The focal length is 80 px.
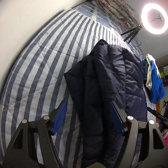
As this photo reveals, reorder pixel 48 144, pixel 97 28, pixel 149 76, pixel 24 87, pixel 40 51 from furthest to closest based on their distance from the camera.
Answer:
pixel 149 76, pixel 97 28, pixel 40 51, pixel 24 87, pixel 48 144

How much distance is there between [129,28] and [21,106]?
3.926 feet

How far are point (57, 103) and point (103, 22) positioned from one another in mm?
537

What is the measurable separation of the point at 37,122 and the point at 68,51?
17.2 centimetres

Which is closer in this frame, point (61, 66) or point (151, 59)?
point (61, 66)

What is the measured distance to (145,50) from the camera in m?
1.402

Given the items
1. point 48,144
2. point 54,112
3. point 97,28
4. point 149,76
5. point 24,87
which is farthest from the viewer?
point 149,76

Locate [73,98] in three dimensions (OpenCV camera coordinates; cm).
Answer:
(-2.1, 3.0, 16.2)

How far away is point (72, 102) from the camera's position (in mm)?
163

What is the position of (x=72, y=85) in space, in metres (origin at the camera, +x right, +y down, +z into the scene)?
(-0.024, 0.003, 0.166)

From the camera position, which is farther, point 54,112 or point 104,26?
point 104,26

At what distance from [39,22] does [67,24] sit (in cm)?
11.9

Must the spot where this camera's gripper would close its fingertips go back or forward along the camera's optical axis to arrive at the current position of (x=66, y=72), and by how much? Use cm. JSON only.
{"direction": "forward", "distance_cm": 4.0}

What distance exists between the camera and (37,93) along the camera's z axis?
12.7cm

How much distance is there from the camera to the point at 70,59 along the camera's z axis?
0.189m

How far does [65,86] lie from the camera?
16.0cm

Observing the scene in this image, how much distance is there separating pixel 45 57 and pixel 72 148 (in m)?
0.209

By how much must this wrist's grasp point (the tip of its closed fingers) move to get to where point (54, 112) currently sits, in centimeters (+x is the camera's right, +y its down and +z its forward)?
(-3.9, -0.2, -4.9)

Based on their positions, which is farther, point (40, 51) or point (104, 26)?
point (104, 26)

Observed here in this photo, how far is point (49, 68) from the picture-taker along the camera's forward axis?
5.93 inches

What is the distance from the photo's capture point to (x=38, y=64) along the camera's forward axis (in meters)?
0.142

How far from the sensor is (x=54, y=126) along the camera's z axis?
6.5 centimetres

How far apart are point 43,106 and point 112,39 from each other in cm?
41.9

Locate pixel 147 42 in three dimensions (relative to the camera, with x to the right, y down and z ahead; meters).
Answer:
(1.405, -0.929, 1.179)

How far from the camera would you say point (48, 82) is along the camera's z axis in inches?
5.61

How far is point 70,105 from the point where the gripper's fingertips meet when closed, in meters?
0.046

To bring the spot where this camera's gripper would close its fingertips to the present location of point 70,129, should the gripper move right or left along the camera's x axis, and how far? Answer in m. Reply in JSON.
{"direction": "left", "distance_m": 0.034}
